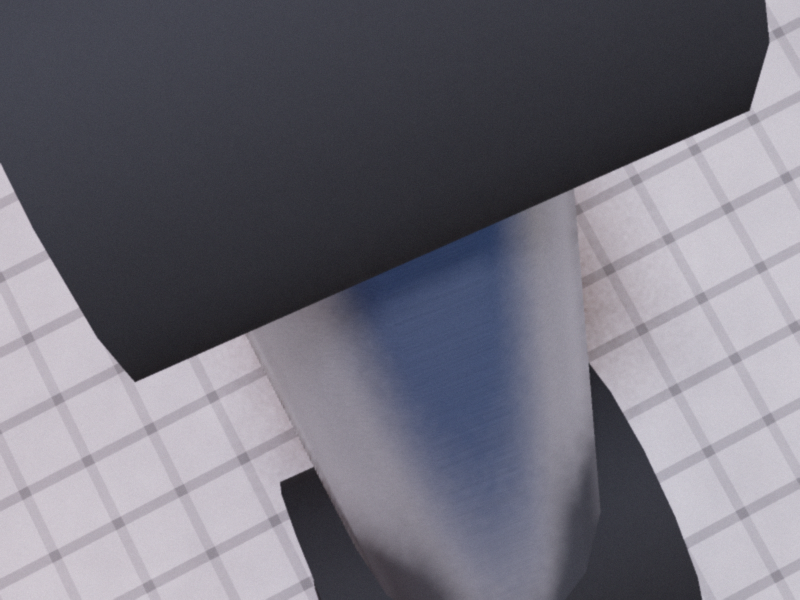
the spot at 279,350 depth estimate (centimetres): 27
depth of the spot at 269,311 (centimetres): 21
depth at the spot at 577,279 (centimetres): 29
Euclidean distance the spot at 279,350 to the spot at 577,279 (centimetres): 6
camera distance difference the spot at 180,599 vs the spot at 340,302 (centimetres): 34
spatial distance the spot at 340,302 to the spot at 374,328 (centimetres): 1
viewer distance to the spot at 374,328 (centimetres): 25
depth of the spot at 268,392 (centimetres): 59
